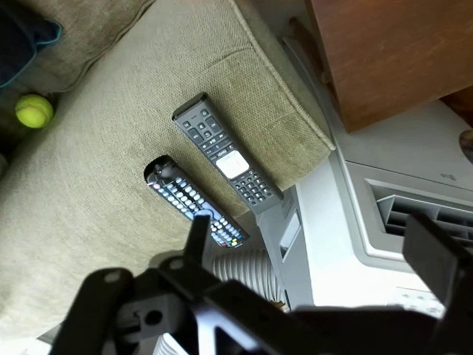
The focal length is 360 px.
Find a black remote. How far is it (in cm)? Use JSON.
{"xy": [184, 194], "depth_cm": 48.1}
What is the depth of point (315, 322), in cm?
9.1
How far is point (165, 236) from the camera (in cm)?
57.1
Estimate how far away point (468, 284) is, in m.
0.097
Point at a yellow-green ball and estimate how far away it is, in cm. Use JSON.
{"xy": [33, 111], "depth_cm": 67.7}
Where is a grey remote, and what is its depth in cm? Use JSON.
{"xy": [214, 141], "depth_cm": 44.4}
